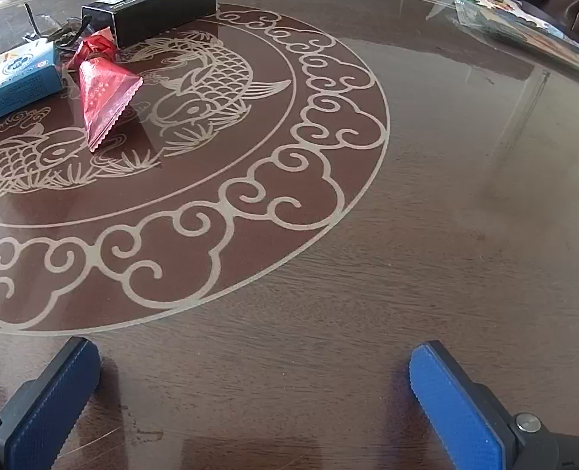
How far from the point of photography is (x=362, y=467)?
9.6 cm

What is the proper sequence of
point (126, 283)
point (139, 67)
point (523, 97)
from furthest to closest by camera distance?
point (523, 97) > point (139, 67) > point (126, 283)

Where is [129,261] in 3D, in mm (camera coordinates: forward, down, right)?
(130, 10, -60)

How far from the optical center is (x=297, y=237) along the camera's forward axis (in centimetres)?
14.4

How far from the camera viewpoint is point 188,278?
12.9cm

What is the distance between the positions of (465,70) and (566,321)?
212mm

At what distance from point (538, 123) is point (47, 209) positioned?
320mm

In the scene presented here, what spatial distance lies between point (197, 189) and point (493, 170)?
15.7 cm

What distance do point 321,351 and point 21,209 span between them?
14.6 centimetres

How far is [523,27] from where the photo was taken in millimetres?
355

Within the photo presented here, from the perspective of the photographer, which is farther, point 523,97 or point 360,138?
point 523,97

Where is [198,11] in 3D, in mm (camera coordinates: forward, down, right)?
(265, -190, -73)

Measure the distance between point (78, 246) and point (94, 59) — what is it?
4.62 inches

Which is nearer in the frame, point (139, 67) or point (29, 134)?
point (29, 134)

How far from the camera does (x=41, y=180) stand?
15.1 centimetres

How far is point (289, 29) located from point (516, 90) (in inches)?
7.71

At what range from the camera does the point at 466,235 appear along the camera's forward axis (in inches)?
6.01

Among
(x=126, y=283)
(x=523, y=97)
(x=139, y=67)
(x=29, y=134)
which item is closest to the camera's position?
(x=126, y=283)

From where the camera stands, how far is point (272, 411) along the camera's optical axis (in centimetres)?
10.5

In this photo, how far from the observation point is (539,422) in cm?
6.5

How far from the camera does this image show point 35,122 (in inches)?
6.99

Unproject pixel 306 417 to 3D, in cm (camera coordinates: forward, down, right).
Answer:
(10.4, 5.6, 0.6)

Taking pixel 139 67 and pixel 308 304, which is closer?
pixel 308 304
